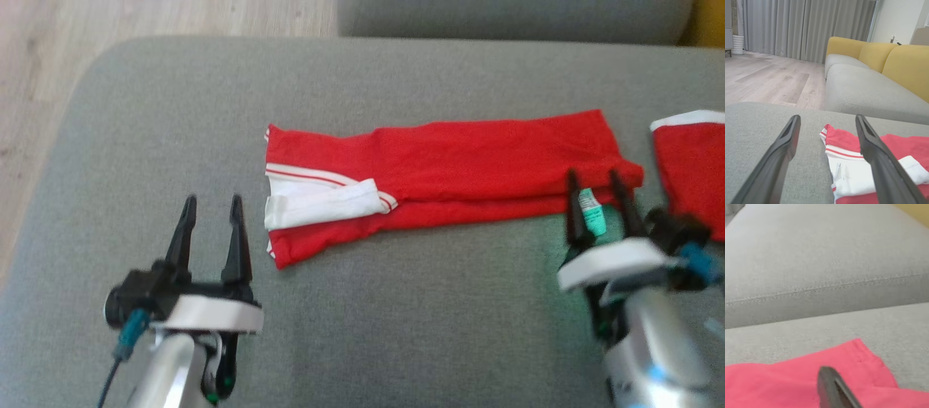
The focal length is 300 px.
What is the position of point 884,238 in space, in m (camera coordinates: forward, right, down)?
(0.617, 0.100, -0.121)

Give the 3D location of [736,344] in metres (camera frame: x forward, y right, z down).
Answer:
(0.300, -0.093, 0.039)

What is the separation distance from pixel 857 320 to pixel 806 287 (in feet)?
0.66

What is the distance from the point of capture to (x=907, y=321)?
1.051 feet

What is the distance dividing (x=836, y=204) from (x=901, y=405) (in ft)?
2.85

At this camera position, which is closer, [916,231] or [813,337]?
[813,337]

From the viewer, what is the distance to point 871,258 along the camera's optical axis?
1.811 ft

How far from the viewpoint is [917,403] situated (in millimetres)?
149

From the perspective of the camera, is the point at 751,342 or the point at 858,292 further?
the point at 858,292

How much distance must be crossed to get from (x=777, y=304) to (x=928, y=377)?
1.068ft

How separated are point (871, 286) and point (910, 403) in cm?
37.8

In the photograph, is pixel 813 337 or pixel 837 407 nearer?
pixel 837 407

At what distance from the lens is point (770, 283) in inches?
20.77

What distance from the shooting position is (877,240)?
0.61 m

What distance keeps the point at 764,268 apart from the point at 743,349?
0.30 metres

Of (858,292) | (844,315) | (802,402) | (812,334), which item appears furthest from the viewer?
(858,292)

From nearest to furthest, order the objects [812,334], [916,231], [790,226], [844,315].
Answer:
[812,334] < [844,315] < [916,231] < [790,226]

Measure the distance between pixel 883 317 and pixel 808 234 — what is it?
1.324 feet

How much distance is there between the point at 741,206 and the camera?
11.244 ft

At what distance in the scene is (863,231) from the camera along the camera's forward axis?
665 millimetres

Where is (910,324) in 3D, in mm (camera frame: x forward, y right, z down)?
(311, 77, 19)

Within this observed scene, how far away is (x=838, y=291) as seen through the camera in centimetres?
51.6

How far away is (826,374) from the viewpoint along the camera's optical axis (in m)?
0.10
